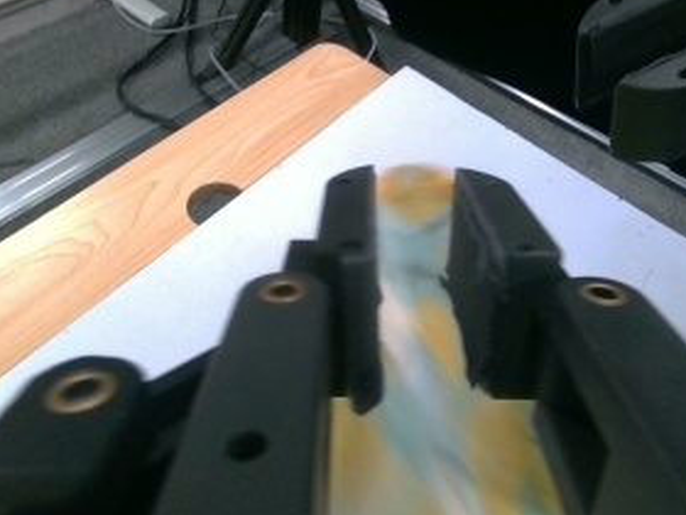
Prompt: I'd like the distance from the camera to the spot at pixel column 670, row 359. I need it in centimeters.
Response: Depth: 6.3 cm.

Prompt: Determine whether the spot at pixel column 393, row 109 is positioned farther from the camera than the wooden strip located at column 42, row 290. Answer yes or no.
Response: Yes.

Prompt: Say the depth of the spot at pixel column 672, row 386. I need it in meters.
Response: The spot at pixel column 672, row 386 sits about 0.059 m away.

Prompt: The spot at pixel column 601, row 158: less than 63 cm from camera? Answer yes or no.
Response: No.

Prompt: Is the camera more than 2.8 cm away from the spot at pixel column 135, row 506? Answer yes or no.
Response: Yes.

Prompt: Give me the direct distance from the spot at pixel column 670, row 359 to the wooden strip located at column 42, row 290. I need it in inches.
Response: roughly 15.8 in

